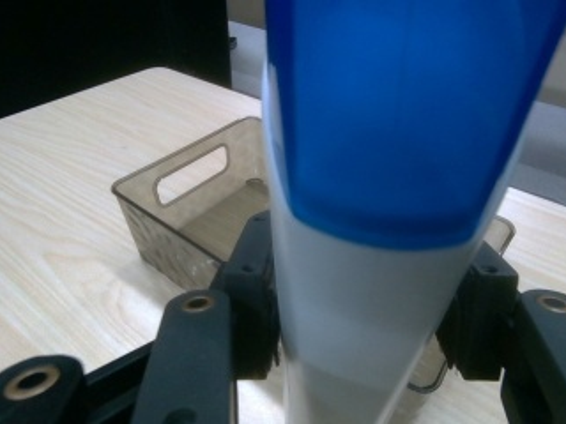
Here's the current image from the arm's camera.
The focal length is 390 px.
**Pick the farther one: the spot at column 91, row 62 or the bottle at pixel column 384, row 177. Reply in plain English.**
Depth comparison of the spot at column 91, row 62 and the bottle at pixel column 384, row 177: the farther is the spot at column 91, row 62.

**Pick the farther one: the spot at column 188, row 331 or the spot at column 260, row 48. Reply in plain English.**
Depth comparison of the spot at column 188, row 331 and the spot at column 260, row 48: the farther is the spot at column 260, row 48.

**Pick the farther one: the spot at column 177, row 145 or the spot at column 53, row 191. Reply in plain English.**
Depth comparison of the spot at column 177, row 145 and the spot at column 53, row 191: the farther is the spot at column 177, row 145.

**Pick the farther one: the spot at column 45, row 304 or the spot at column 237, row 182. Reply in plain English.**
Depth comparison of the spot at column 45, row 304 and the spot at column 237, row 182: the farther is the spot at column 237, row 182.

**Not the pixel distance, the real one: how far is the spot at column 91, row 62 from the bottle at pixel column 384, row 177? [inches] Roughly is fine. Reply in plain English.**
The segment joining the spot at column 91, row 62 and the bottle at pixel column 384, row 177 has a length of 50 inches.

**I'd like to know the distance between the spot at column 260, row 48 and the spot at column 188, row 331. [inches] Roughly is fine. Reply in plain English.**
The spot at column 188, row 331 lies at a distance from the spot at column 260, row 48 of about 113 inches.

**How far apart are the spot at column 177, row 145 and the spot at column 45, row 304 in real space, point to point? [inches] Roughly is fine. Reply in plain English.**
Measured in 3D, the distance from the spot at column 177, row 145 to the spot at column 45, row 304 is 9 inches.

